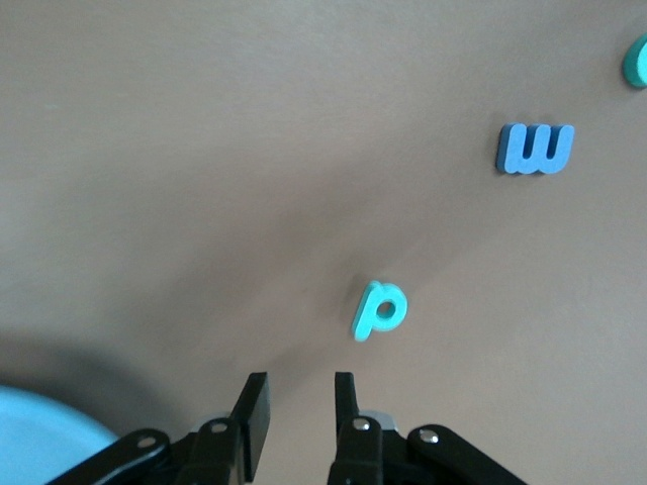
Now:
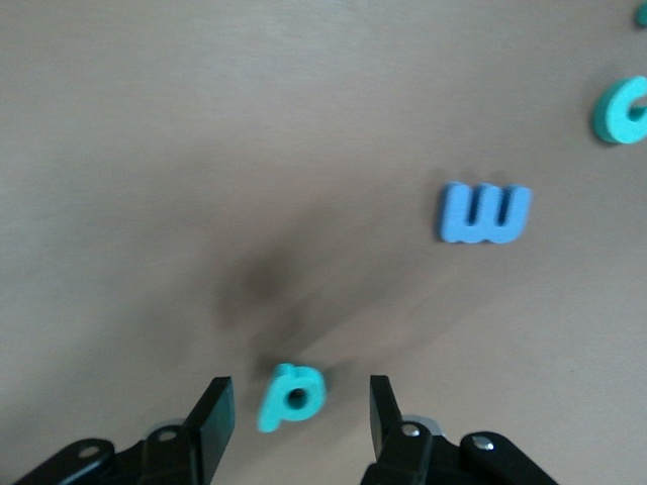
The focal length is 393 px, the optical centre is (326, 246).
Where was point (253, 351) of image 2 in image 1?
[350, 270]
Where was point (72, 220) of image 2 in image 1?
[218, 159]
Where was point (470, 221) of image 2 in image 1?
[525, 155]
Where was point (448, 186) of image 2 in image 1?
[507, 126]
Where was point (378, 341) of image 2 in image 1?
[449, 261]
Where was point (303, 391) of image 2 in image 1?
[390, 303]
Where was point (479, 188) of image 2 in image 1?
[532, 127]
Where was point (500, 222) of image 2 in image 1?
[550, 155]
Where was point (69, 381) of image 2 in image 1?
[206, 296]
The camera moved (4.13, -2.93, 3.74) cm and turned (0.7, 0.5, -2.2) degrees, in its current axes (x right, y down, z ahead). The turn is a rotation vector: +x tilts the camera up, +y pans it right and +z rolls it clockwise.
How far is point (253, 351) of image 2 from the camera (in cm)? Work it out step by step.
Same point in image 1: (350, 270)
Lens distortion: small
Corrected for the turn = (350, 270) rotated by (-0.7, -0.5, 2.2) degrees = (346, 276)
Parallax in x = 346 - 253 = 93 px
Pixels from centre = 346 - 326 = 20 px
Depth = (focal length * move right - pixels from centre * move ahead) / parallax = (393 * 4.13 - 20 * 3.74) / 93 = (1623.09 - 74.8) / 93 = 1548.29 / 93 = 16.6 cm
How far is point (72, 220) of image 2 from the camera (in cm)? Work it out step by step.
Same point in image 1: (218, 159)
Lens distortion: small
Corrected for the turn = (218, 159) rotated by (-0.7, -0.5, 2.2) degrees = (218, 160)
Parallax in x = 218 - 72 = 146 px
Pixels from centre = 218 - 326 = -108 px
Depth = (focal length * move right - pixels from centre * move ahead) / parallax = (393 * 4.13 - (-108) * 3.74) / 146 = (1623.09 - (-403.92)) / 146 = 2027.01 / 146 = 13.9 cm
